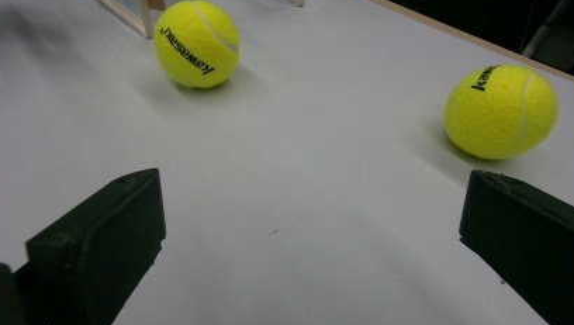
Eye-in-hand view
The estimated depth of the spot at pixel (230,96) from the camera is 0.26m.
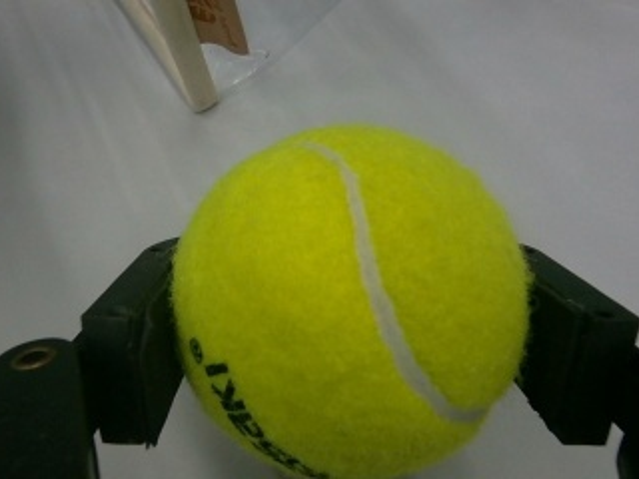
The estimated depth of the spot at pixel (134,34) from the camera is 0.18m.
